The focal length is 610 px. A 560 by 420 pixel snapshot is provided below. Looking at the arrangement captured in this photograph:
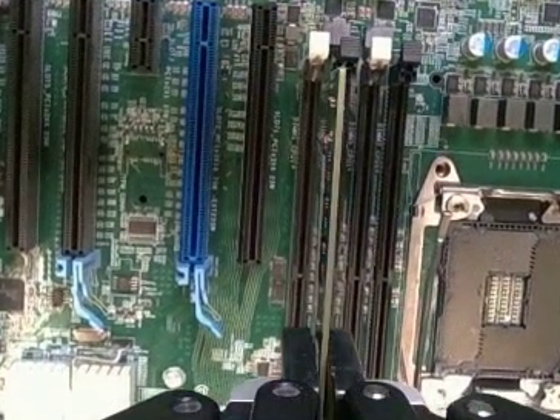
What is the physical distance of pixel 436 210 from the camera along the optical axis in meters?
0.220

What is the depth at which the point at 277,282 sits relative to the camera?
222 mm

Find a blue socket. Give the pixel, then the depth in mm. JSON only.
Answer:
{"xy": [200, 139], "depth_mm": 205}

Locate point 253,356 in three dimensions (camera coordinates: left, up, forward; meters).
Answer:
(0.010, -0.053, 0.225)

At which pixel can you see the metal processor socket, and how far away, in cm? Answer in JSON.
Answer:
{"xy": [510, 293], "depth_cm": 22.7}

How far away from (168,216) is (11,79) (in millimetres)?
70

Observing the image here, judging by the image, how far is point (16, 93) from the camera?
0.196 metres

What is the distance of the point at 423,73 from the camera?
0.214 meters

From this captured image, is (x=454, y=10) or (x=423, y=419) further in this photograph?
(x=454, y=10)

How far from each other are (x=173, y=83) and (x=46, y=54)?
45mm

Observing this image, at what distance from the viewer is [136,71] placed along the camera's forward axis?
0.653 feet

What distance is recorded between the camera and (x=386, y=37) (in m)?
0.209

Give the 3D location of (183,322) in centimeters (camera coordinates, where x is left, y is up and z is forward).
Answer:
(3.5, -4.1, 22.2)

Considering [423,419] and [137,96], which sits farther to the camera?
[137,96]

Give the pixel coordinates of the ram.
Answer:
(326, 245)

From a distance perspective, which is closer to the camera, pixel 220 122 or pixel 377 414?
pixel 377 414

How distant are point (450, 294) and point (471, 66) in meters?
0.083

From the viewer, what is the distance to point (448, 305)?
0.225 meters

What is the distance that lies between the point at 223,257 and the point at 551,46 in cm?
13.6

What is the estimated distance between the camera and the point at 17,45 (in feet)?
0.636
